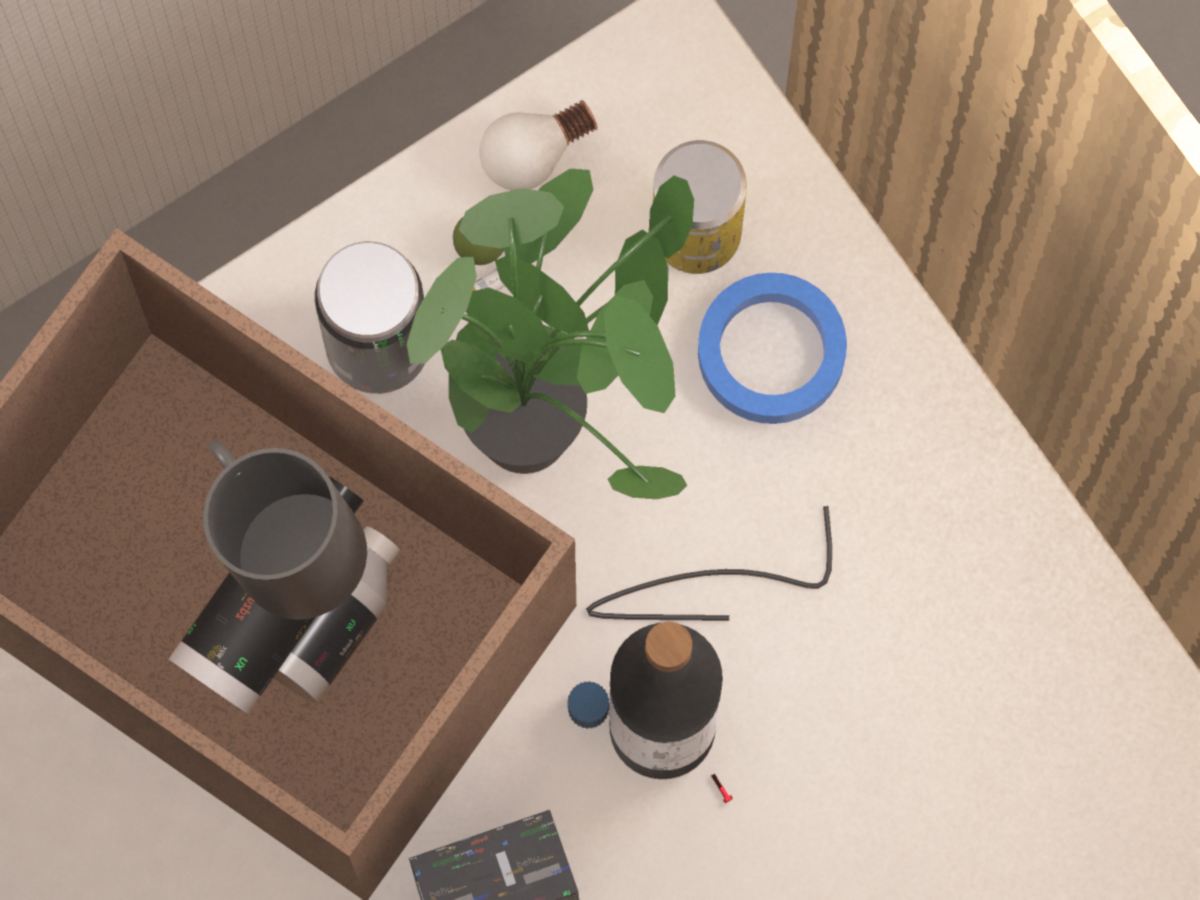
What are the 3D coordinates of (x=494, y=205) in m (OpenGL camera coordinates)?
(-0.071, 0.164, -2.962)

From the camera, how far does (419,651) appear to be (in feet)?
10.32

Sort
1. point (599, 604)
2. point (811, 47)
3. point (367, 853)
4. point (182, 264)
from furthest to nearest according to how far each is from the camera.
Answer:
1. point (182, 264)
2. point (811, 47)
3. point (599, 604)
4. point (367, 853)

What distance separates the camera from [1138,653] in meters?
3.15

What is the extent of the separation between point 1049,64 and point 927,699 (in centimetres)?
46.2

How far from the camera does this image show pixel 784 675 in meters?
3.15

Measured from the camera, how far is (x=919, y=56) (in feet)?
10.95

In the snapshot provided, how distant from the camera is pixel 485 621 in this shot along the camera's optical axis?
3.15 metres

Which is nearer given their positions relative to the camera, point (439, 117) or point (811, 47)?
point (811, 47)

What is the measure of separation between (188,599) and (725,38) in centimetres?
57.5

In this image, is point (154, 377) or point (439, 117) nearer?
point (154, 377)

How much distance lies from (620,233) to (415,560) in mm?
287

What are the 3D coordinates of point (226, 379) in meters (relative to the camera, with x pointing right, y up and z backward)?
(-0.269, 0.051, -3.175)

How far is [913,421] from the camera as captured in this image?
3191 mm

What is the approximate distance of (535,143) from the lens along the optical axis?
3184 millimetres

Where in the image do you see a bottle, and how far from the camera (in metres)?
(664, 700), 2.916 metres

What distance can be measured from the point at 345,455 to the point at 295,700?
0.585 ft

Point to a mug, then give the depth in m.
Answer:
(284, 532), 3.033 m

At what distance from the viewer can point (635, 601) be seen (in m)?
3.16
